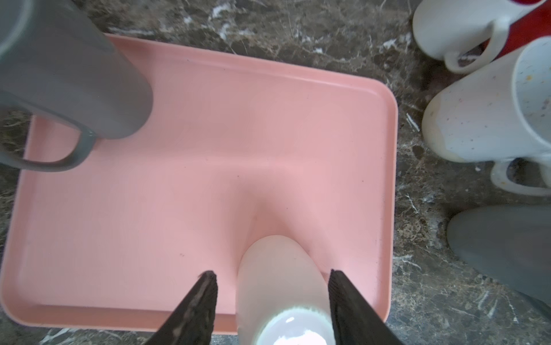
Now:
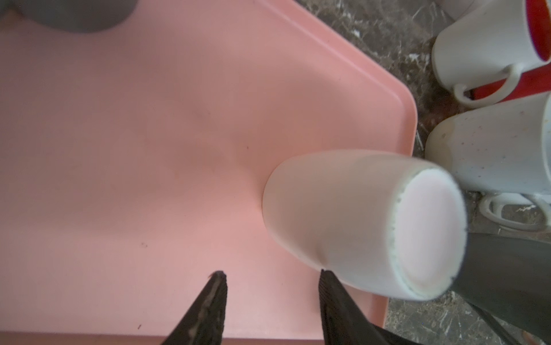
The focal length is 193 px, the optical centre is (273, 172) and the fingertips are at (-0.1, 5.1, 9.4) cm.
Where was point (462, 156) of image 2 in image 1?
[450, 132]
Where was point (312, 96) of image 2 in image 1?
[285, 120]
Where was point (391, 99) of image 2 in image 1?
[368, 95]
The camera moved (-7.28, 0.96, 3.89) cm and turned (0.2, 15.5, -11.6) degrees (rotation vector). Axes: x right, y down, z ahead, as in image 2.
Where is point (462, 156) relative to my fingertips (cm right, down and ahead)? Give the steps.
In image 1: (450, 132)
Lens distortion: small
Without the rotation = (450, 132) rotated by (-0.2, -15.5, 11.6) degrees = (375, 165)
Disparity in x = 375 − 462 = -87 px
Pixels from centre = 375 − 273 = 102 px
Depth = (focal length × move right − pixels from centre × move ahead) ÷ disparity = (193 × (-7.28) − 102 × 3.89) ÷ (-87) = (-1405.04 − 396.78) ÷ (-87) = -1801.82 ÷ (-87) = 20.7 cm
Right of the camera = (x − centre x) × depth ÷ focal length = (462 − 273) × 20.7 ÷ 193 = 20.3 cm
Down from the camera = (y − centre y) × depth ÷ focal length = (156 − 172) × 20.7 ÷ 193 = -1.7 cm
From the fingertips = (right, down, depth) − fingertips = (20.3, -1.7, 20.7) − (-0.1, 5.1, 9.4) = (20.4, -6.8, 11.3) cm
Between the fingers? no
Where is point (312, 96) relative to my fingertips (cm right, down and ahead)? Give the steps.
In image 1: (285, 120)
Lens distortion: small
Without the rotation = (285, 120) rotated by (-0.2, -15.5, 11.6) degrees = (243, 118)
Disparity in x = 243 − 312 = -69 px
Pixels from centre = 243 − 273 = -30 px
Depth = (focal length × move right − pixels from centre × move ahead) ÷ disparity = (193 × (-7.28) − (-30) × 3.89) ÷ (-69) = (-1405.04 − (-116.7)) ÷ (-69) = -1288.34 ÷ (-69) = 18.7 cm
Right of the camera ≈ 3.8 cm
Down from the camera ≈ -6.9 cm
From the fingertips = (right, down, depth) − fingertips = (3.8, -6.9, 18.7) − (-0.1, 5.1, 9.4) = (3.9, -12.0, 9.3) cm
Between the fingers? no
